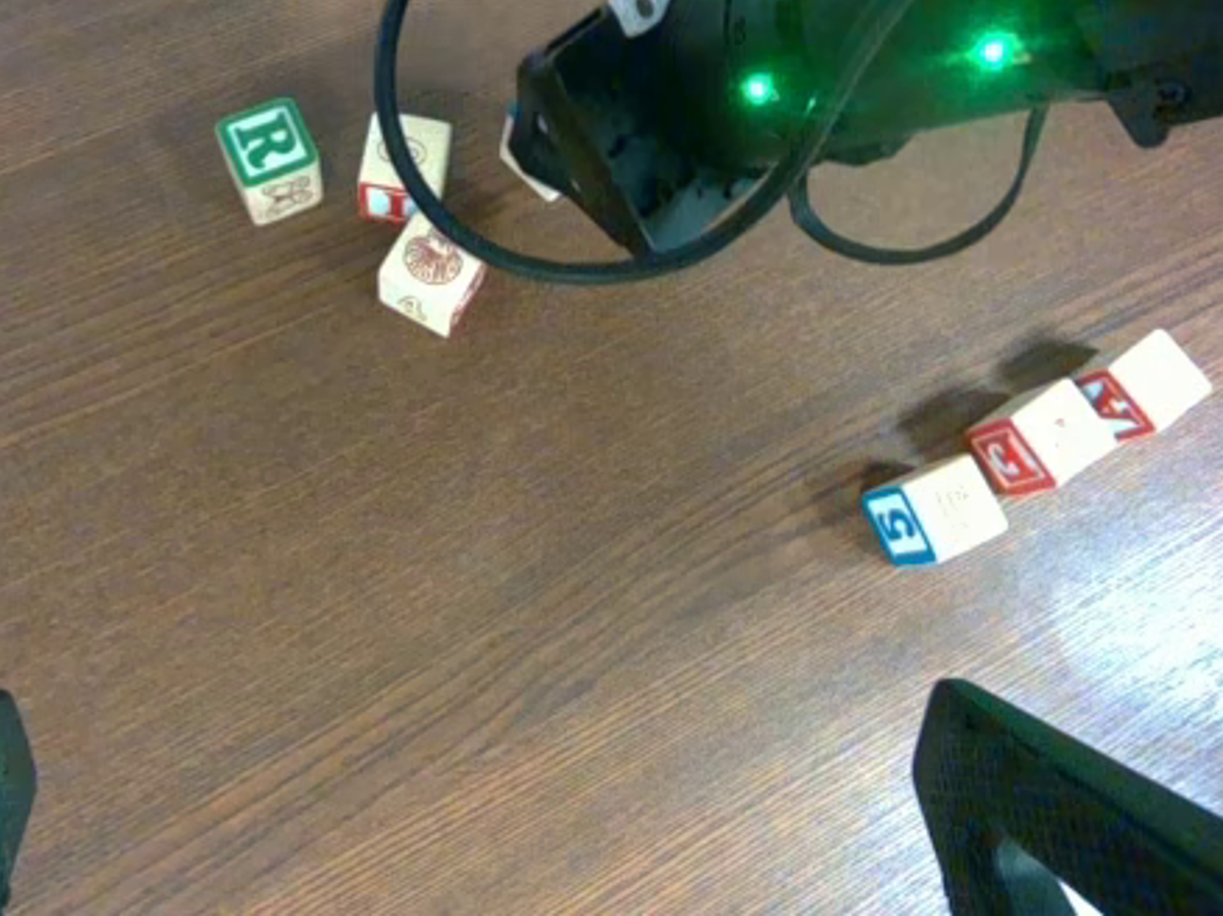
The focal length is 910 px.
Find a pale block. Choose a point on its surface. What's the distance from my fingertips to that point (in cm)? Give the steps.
Where the fingertips would meet: at (471, 736), depth ~ 9.5 cm
Pale block: at (934, 512), depth ~ 31.5 cm
Ahead = object depth - fingertip depth = 31.5 - 9.5 = 22.0 cm
Right of the fingertips ~ 15.9 cm
Down from the fingertips ~ 0.0 cm
Distance = sqrt(ahead**2 + right**2 + down**2) = sqrt(22.0**2 + 15.9**2 + 0.0**2) = 27.1 cm
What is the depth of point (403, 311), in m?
0.342
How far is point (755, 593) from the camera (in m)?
0.335
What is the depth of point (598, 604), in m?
0.329
